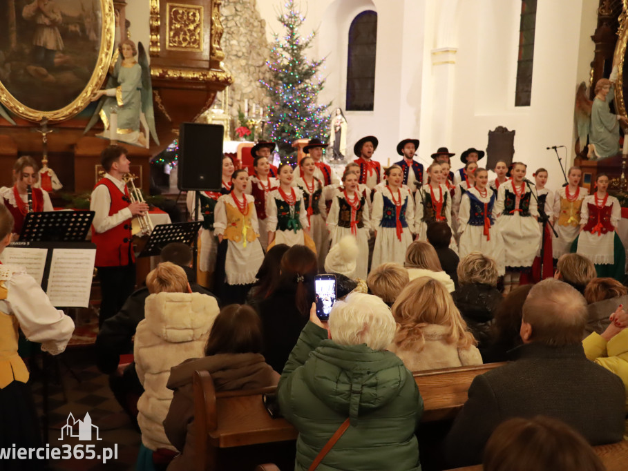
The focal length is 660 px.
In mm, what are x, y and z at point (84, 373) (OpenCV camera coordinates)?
(-2078, 1249, 5982)

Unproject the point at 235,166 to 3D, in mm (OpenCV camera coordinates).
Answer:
(-1261, -1112, 10552)

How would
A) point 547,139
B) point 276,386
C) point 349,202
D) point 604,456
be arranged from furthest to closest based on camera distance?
point 547,139 > point 349,202 > point 276,386 > point 604,456

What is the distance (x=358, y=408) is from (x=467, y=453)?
45 centimetres

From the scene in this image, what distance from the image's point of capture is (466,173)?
1045cm

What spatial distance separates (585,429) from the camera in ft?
7.83

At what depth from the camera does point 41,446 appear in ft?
12.3

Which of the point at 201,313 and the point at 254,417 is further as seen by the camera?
the point at 201,313

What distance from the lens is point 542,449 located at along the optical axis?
1465 millimetres

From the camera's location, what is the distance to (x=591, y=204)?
956 cm

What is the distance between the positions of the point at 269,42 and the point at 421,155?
549cm

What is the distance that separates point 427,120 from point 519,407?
15.1 m

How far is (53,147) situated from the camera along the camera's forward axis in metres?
9.00

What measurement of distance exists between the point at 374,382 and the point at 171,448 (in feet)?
5.40

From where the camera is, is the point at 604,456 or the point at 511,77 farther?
the point at 511,77

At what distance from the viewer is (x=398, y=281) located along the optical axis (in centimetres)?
417

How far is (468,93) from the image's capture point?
15.8 meters

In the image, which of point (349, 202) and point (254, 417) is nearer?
point (254, 417)

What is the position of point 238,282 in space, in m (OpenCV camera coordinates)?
(-0.86, 0.53, 7.42)

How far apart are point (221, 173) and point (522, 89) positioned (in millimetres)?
10412

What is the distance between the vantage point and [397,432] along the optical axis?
242 cm

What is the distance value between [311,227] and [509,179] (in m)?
3.12

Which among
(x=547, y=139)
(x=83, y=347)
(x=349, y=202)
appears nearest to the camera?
(x=83, y=347)
